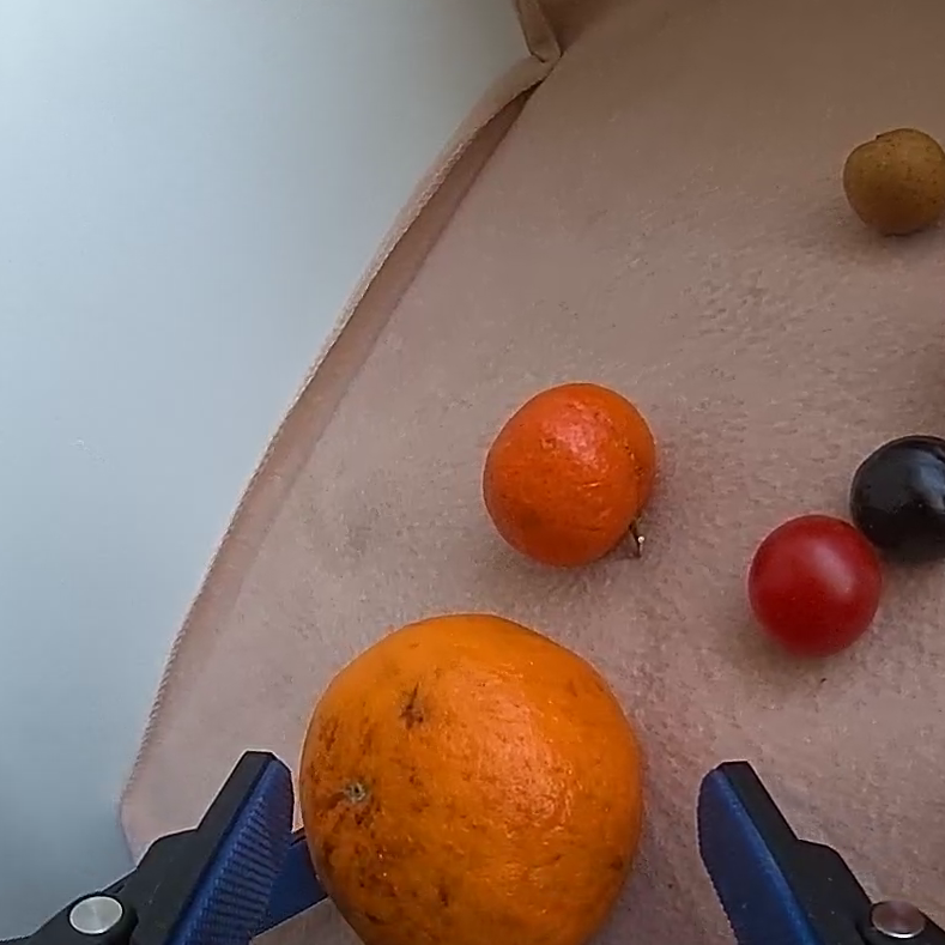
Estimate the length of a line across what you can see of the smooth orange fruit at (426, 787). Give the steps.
Actual span ≈ 6.4 cm
Edges: (301, 761), (640, 832)
Span in the image = sqrt((640 - 301)^2 + (832 - 761)^2) = 346 px
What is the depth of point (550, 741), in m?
0.119
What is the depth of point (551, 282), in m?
0.212
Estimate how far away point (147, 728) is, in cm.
28.6
